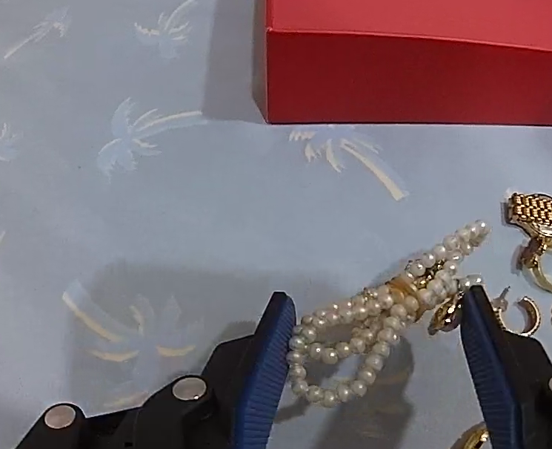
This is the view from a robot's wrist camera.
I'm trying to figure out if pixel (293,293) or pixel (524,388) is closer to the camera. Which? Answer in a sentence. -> Pixel (524,388) is nearer.
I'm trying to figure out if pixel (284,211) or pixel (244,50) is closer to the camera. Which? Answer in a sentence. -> Pixel (284,211) is nearer.
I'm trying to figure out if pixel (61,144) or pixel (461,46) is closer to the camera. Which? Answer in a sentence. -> Pixel (461,46) is nearer.
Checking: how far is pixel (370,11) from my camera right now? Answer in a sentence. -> Its depth is about 0.244m.
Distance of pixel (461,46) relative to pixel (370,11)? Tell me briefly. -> Best guess: 0.106m.
